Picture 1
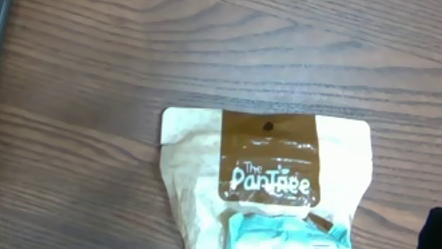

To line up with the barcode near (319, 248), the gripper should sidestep right.
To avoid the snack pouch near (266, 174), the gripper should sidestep left.
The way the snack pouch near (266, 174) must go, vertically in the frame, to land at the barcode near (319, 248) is down.
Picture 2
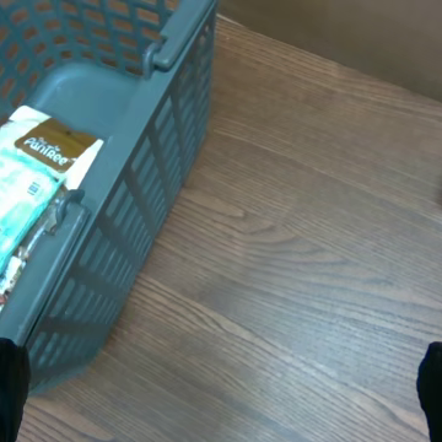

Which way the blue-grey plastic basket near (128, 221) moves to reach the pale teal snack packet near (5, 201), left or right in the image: left.
